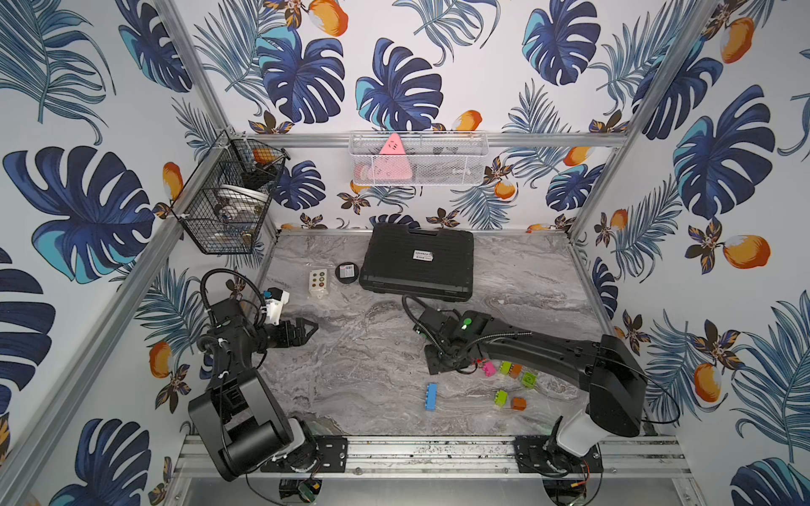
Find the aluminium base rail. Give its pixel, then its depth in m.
(436, 458), 0.764 m
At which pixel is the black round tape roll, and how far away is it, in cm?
(346, 273), 109.0 cm
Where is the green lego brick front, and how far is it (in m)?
(500, 398), 0.826 m
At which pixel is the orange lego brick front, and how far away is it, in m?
(517, 403), 0.837 m
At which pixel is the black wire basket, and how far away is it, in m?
(224, 211), 0.847 m
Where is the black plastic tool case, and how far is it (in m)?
(394, 254), 1.069 m
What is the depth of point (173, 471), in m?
0.74
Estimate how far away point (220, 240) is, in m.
0.77
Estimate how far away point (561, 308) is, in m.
1.03
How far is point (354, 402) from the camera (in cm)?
84.5
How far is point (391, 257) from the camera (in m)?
1.07
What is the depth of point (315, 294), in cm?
104.3
